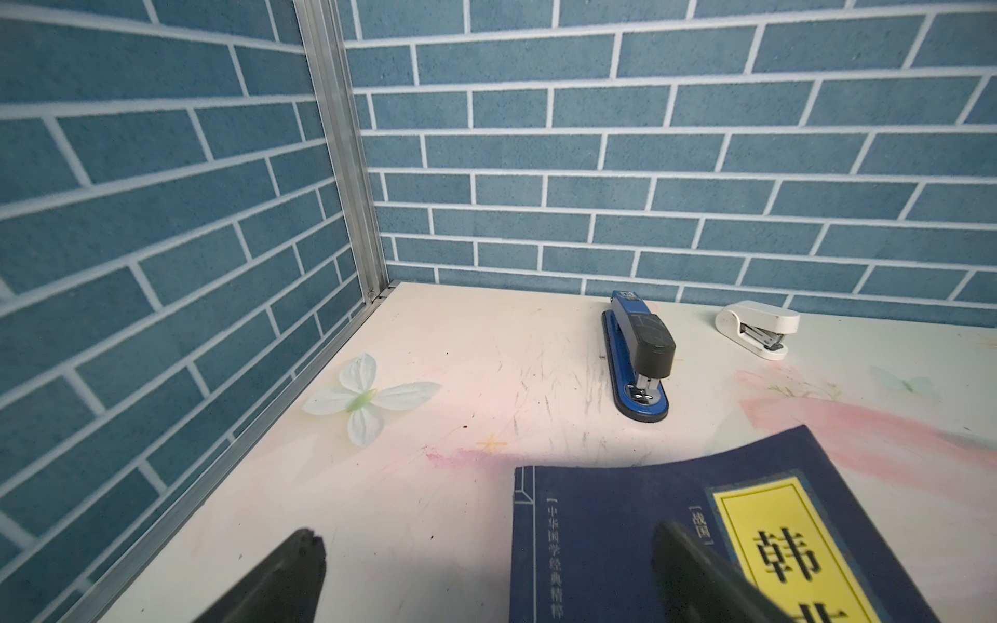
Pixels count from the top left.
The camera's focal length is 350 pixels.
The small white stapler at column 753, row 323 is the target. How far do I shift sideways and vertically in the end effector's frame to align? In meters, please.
To center the small white stapler at column 753, row 323 on the tool axis, the gripper moves 0.256 m to the right and 0.056 m down.

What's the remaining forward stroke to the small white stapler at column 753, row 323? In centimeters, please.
Roughly 24.0 cm.

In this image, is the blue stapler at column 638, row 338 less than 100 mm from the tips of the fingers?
no

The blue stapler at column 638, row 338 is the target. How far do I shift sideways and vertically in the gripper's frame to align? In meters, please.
The sideways and vertical offset from the gripper's axis to the blue stapler at column 638, row 338 is 0.115 m to the right and 0.036 m down.

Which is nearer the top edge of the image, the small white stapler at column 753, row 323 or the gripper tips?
The small white stapler at column 753, row 323 is nearer the top of the image than the gripper tips.

